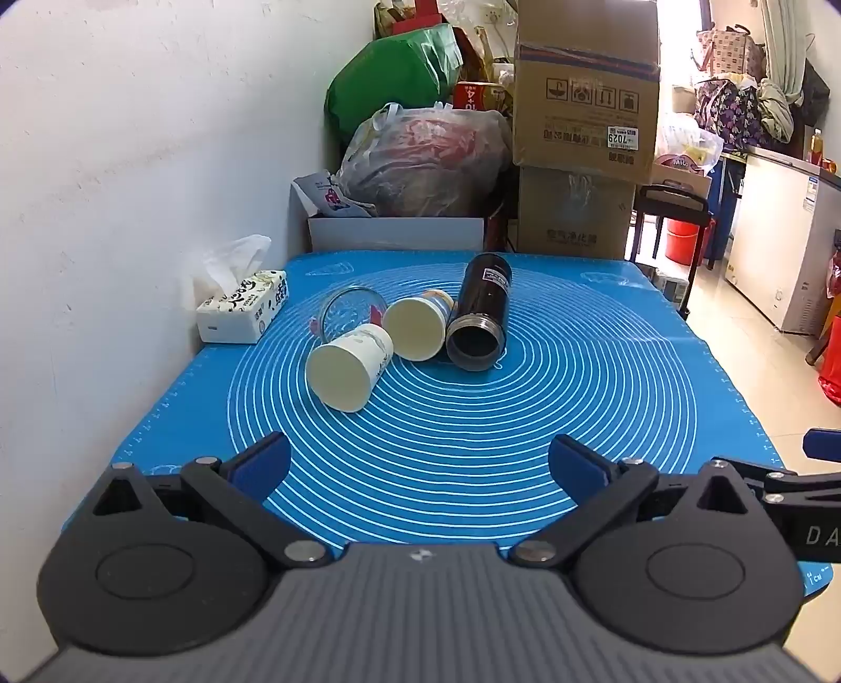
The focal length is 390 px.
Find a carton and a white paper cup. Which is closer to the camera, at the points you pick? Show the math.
Carton: pixel (588, 58), depth: about 48.7 cm
White paper cup: pixel (346, 368), depth: about 34.4 cm
Compare the depths: 34.4 < 48.7
Answer: white paper cup
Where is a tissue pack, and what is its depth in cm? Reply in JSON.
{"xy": [240, 316], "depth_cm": 45.1}
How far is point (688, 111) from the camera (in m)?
1.79
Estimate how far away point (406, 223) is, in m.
0.73
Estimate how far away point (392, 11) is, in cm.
102.6
